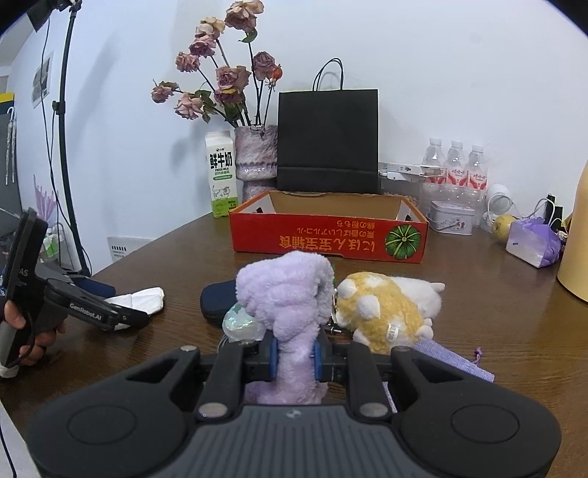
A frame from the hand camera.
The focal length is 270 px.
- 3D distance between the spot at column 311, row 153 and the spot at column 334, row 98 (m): 0.153
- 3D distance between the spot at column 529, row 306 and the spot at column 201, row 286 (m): 0.480
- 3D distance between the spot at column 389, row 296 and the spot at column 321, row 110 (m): 0.551
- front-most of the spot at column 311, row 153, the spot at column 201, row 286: spot at column 201, row 286
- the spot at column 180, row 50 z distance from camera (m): 0.697
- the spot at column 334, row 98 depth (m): 0.564
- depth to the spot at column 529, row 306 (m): 0.285
